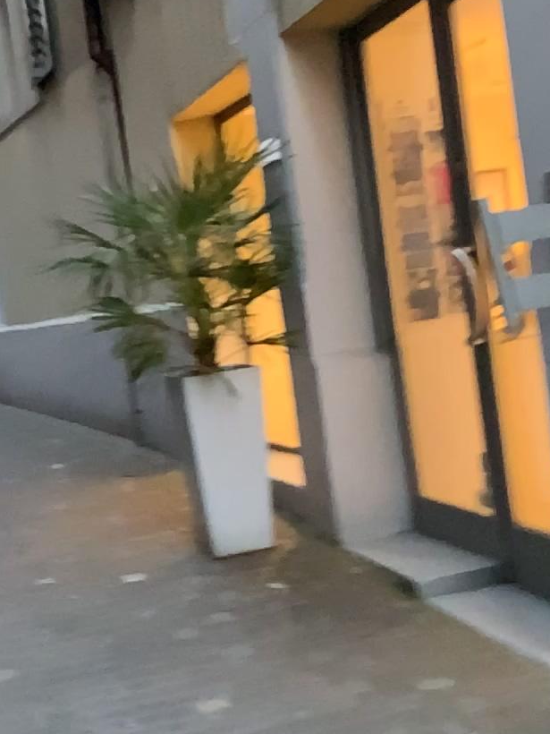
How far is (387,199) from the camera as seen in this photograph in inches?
193

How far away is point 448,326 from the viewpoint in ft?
15.7

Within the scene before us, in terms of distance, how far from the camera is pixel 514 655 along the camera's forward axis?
13.3ft

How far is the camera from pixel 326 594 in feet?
15.8
